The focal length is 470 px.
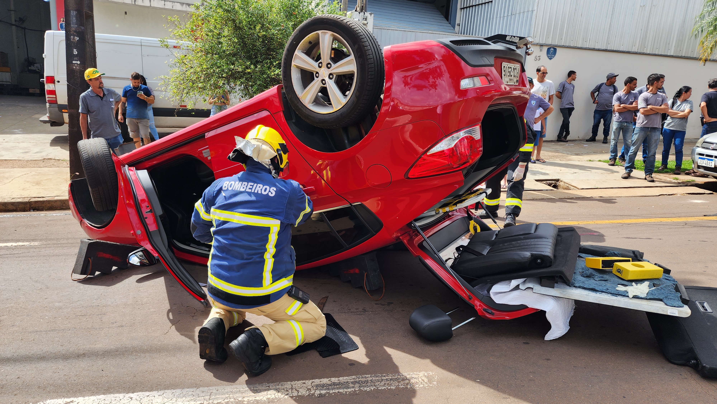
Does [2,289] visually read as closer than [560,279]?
No

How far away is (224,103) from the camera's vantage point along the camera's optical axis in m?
8.23

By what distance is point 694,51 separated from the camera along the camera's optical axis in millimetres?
14812

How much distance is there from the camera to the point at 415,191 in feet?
10.3

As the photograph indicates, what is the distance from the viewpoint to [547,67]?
13.0 meters

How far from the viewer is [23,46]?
80.4 feet

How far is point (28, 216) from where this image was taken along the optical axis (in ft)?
20.3

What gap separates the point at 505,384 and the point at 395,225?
120cm

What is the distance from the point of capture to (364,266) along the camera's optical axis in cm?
377

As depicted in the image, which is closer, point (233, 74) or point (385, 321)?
point (385, 321)

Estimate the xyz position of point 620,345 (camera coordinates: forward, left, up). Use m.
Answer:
(3.06, -1.69, -0.93)

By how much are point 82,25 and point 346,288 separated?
5.79m

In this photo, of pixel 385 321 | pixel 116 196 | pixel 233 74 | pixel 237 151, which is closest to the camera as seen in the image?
pixel 237 151

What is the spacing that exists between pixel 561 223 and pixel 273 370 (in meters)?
4.61

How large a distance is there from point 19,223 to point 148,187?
3283 millimetres

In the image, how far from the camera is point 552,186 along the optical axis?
879 centimetres

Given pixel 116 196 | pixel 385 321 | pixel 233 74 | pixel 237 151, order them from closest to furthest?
pixel 237 151
pixel 385 321
pixel 116 196
pixel 233 74

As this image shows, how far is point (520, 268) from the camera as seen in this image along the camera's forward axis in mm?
3127

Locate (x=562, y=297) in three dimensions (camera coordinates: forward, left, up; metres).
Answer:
(2.98, -1.29, -0.60)

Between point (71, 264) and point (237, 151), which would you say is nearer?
point (237, 151)

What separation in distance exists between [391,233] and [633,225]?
4334mm

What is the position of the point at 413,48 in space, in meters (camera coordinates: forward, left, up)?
(2.98, -0.35, 0.97)

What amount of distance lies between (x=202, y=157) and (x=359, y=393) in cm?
223
